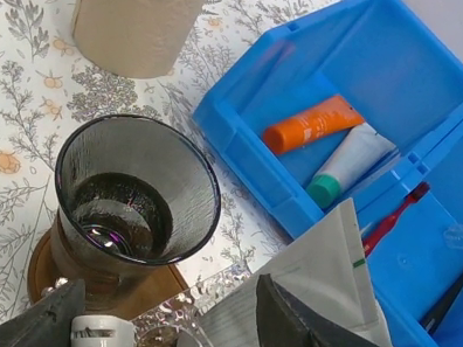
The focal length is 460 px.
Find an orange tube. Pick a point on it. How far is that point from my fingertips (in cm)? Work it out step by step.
Where the fingertips would meet: pixel (170, 291), depth ~ 14.9 cm
Orange tube: pixel (333, 115), depth ~ 47.6 cm
Ahead = object depth - fingertip depth = 47.6 - 14.9 = 32.7 cm
Right of the fingertips ~ 16.7 cm
Down from the fingertips ~ -14.1 cm
Straight-line distance = sqrt(ahead**2 + right**2 + down**2) = sqrt(32.7**2 + 16.7**2 + (-14.1)**2) = 39.3 cm
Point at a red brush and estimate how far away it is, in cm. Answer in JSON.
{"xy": [378, 231], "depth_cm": 44.5}
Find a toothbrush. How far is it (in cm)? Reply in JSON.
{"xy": [433, 319], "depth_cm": 42.2}
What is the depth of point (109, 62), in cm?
41.8
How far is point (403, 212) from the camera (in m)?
0.483
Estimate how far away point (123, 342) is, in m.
0.123
